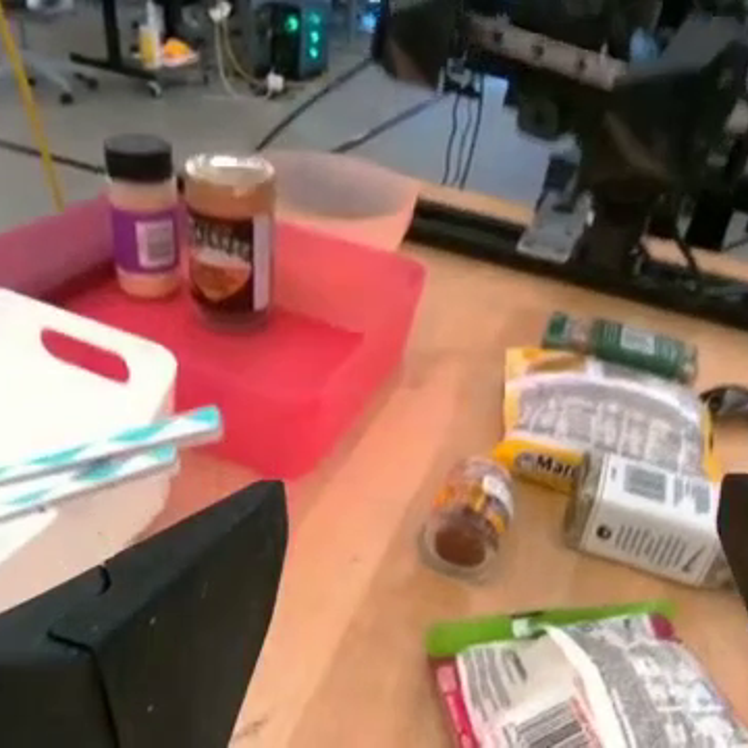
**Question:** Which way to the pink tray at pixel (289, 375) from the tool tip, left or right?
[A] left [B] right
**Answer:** A

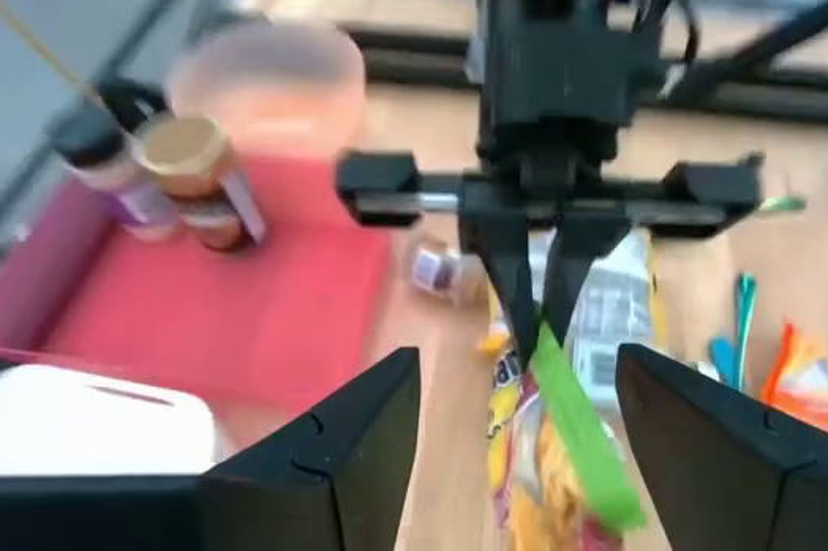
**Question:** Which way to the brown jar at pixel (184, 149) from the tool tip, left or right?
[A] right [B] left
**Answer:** B

